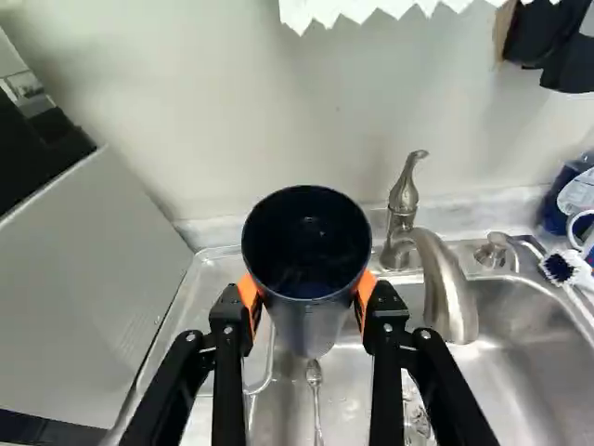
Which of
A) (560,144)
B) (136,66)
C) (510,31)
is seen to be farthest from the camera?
(560,144)

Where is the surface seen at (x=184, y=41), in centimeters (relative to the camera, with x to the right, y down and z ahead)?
(-17.9, -28.1, 32.2)

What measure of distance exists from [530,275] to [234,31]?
66.6 cm

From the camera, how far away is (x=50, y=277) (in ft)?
0.896

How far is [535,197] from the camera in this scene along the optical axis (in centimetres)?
47.0

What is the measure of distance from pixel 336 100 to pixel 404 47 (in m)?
0.117

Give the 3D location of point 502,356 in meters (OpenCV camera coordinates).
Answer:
(0.431, 0.272, 0.481)

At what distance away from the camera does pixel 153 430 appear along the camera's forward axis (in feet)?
0.265

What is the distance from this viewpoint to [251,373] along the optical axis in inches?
14.74

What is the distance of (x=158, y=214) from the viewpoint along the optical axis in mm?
461

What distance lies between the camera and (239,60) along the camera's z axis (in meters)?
0.337

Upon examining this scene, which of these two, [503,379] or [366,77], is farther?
[503,379]

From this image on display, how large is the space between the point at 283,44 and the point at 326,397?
0.683 meters

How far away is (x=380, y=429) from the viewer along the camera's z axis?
81mm

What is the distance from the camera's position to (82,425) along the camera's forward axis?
28.6 centimetres

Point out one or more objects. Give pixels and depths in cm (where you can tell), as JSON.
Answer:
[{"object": "cup", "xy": [306, 321]}, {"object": "spoon", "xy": [316, 395], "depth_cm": 51.2}]

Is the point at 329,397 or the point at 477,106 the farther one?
the point at 329,397

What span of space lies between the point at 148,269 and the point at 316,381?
1.453 feet
